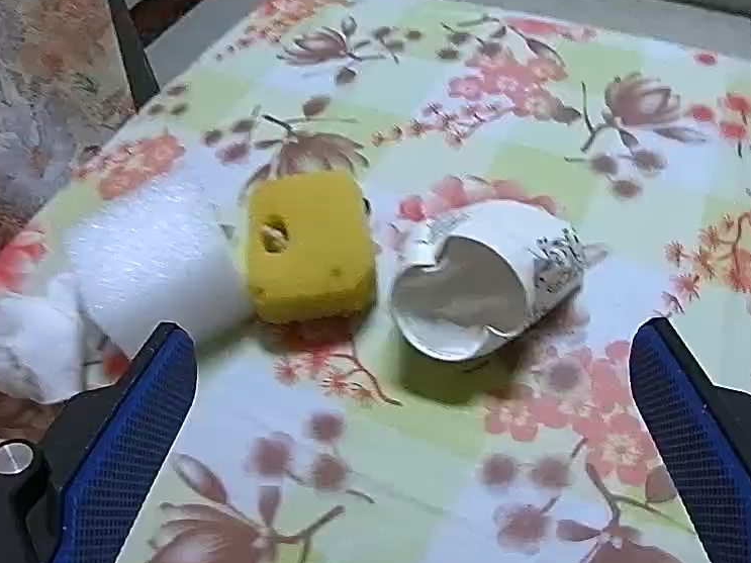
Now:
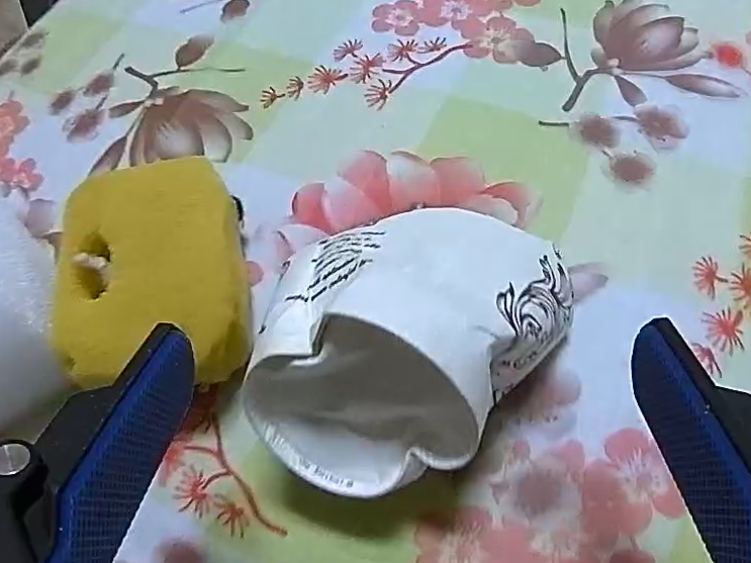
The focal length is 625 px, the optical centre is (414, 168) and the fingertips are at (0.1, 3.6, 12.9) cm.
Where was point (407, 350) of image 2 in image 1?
[495, 258]
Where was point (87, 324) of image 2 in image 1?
[272, 268]
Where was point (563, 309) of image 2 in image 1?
[578, 265]
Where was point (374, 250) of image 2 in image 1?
[466, 216]
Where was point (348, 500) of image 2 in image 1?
[446, 366]
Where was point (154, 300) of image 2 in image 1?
[319, 254]
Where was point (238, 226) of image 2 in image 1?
[367, 219]
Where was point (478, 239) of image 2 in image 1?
[528, 214]
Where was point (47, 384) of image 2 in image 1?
[231, 314]
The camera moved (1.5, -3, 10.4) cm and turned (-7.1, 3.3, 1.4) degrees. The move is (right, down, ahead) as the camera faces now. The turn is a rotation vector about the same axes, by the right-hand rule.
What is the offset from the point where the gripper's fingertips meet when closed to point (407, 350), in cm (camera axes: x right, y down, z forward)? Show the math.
In image 1: (495, 258)
Lens distortion: small
With the camera's turn undone = (495, 258) rotated by (7.1, -3.3, -1.4) degrees = (459, 178)
Shift in y = 178 - 350 = -172 px
Pixels from centre = 178 - 168 = 10 px
Depth = (focal length * move down - pixels from centre * move ahead) / shift = (625 * (-3) - 10 * 10.4) / (-172) = (-1875 - 104) / (-172) = -1979 / (-172) = 11.5 cm
Right of the camera = (x - centre x) * depth / focal length = (407 - 414) * 11.5 / 625 = -0.1 cm
Down from the camera = (y - centre y) * depth / focal length = (350 - 168) * 11.5 / 625 = 3.3 cm
From the fingertips = (right, down, depth) - fingertips = (-0.1, 3.3, 11.5) - (0.1, 3.6, 12.9) = (-0.2, -0.3, -1.4) cm
Would closing now pinch that exact spot? yes
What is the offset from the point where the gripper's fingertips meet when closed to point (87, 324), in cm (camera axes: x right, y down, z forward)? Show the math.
In image 1: (272, 268)
Lens distortion: too large to triangulate
Depth by eye: about 14.7 cm
Right of the camera: about -8.8 cm
Down from the camera: about 4.2 cm
From the fingertips = (right, down, depth) - fingertips = (-8.8, 4.2, 14.7) - (0.1, 3.6, 12.9) = (-8.9, 0.6, 1.8) cm
Would closing now pinch that exact spot? no
